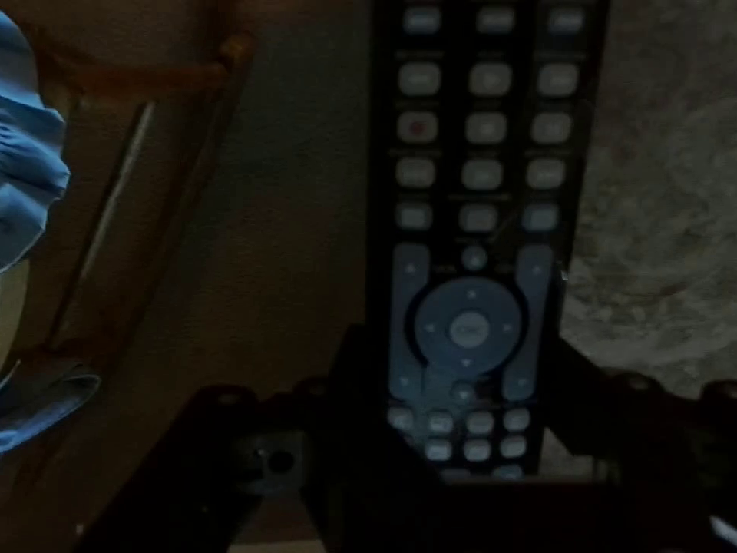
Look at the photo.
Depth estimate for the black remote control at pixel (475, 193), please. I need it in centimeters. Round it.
13
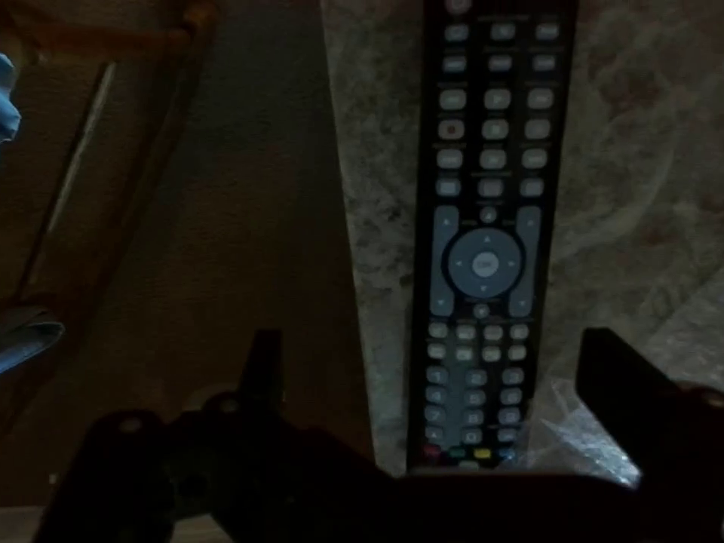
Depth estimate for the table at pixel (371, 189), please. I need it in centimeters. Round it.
22
